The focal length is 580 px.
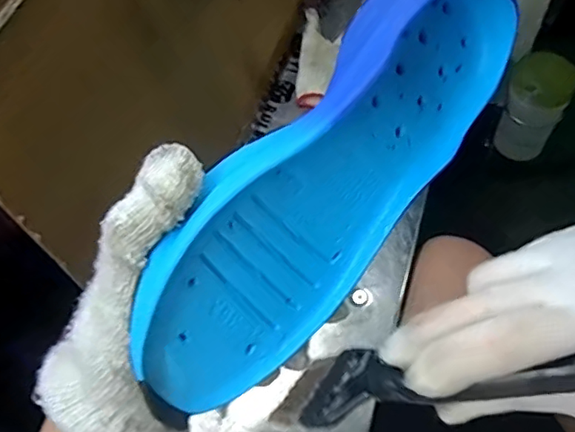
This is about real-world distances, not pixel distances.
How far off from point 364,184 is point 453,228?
106.5 centimetres

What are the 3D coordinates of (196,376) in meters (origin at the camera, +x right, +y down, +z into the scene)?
(-0.040, 0.071, 0.258)

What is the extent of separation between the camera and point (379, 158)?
0.958ft

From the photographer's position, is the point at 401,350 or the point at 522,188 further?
the point at 522,188

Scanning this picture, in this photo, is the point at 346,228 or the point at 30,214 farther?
the point at 30,214

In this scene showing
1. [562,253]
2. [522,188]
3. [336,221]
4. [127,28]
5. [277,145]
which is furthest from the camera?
[522,188]

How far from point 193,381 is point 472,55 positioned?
0.21 metres

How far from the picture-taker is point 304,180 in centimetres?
27.3

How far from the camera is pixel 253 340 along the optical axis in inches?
10.87

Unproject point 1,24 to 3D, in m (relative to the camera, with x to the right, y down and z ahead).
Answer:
(-0.142, -0.095, 0.283)

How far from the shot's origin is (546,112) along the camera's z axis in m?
0.69

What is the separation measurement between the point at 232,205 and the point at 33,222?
15.7 cm

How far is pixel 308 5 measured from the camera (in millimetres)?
710

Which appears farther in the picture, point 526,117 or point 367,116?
point 526,117

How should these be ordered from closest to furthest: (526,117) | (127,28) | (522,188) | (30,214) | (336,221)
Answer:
(336,221)
(30,214)
(127,28)
(526,117)
(522,188)

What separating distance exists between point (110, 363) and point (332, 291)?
0.11 metres

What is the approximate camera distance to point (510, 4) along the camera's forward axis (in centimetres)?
27.6

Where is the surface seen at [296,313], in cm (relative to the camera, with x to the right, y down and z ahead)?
(0.4, 4.8, 28.8)

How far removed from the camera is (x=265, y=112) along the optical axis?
637 millimetres

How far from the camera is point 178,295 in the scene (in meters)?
0.24

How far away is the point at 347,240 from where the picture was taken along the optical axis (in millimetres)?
297

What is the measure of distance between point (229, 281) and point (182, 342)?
0.03 m

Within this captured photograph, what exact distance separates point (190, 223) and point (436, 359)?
0.11 meters
